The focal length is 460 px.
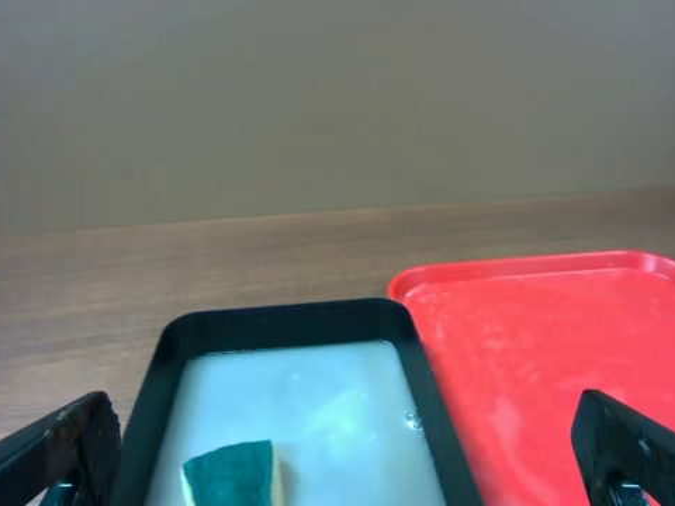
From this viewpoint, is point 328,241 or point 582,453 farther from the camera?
point 328,241

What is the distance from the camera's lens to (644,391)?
32.0cm

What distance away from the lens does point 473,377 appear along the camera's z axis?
1.119 ft

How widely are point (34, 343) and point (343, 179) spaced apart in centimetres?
38.8

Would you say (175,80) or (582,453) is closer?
(582,453)

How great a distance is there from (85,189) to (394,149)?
39.8 centimetres

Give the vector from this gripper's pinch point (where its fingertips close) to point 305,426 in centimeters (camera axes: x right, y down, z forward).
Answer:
(-2.2, 8.2, 21.0)

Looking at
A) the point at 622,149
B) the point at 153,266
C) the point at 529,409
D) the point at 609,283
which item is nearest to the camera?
the point at 529,409

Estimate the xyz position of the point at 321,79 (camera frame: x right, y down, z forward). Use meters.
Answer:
(-0.019, -0.207, 0.545)

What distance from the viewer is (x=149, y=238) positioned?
0.57m

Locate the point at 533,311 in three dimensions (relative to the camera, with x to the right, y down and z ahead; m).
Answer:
(0.178, 0.053, 0.409)

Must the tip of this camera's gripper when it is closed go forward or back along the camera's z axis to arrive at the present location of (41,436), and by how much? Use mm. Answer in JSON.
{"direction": "back", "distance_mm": 21}

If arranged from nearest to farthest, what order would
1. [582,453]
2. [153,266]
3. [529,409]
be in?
[582,453]
[529,409]
[153,266]

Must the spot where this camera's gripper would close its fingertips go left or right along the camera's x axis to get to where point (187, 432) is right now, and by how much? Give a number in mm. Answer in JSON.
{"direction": "left", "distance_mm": 101}

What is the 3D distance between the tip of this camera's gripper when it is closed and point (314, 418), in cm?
23.2

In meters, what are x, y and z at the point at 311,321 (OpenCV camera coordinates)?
(-0.021, 0.055, 0.369)

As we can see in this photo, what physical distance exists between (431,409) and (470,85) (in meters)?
0.43

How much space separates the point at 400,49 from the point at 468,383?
0.39m

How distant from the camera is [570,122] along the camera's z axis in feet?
1.97

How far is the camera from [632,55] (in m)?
0.56

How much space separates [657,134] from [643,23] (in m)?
0.15

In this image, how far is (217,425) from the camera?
30.9cm

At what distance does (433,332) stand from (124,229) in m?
0.42

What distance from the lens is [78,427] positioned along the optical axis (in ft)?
0.27

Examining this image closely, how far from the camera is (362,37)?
1.725 feet

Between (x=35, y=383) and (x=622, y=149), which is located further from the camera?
(x=622, y=149)

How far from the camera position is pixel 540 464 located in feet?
0.90
